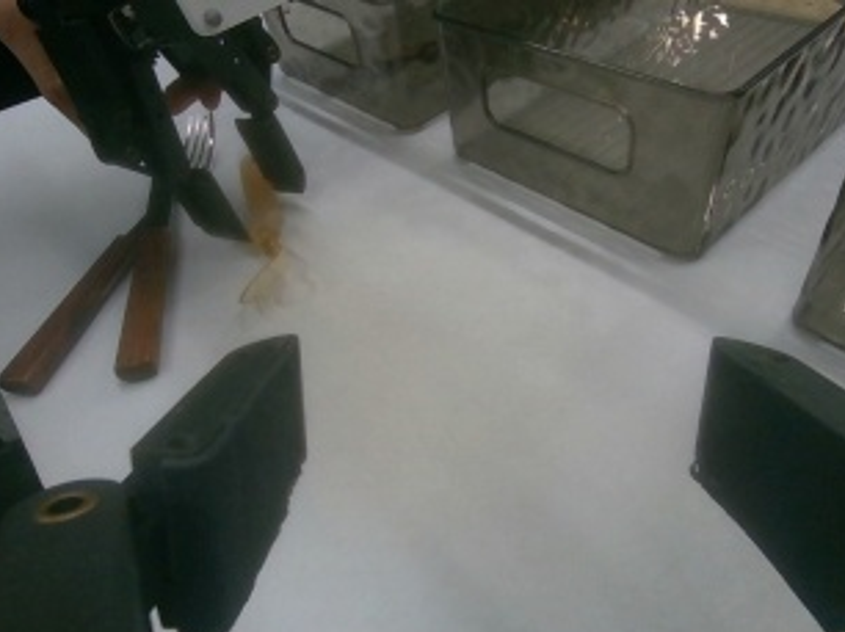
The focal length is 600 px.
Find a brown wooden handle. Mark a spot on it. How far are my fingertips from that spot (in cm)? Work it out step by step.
Where the fingertips would meet: at (494, 366), depth ≈ 11.2 cm
Brown wooden handle: at (31, 368), depth ≈ 25.1 cm
Forward = object depth − fingertip depth = 25.1 − 11.2 = 13.9 cm
Right of the fingertips ≈ -18.3 cm
Down from the fingertips ≈ 0.9 cm
Straight-line distance = √(forward² + right² + down²) = √(13.9² + (-18.3)² + 0.9²) = 23.0 cm
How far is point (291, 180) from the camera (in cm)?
31.0
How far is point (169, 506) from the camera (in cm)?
6.5
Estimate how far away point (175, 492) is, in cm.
6.4
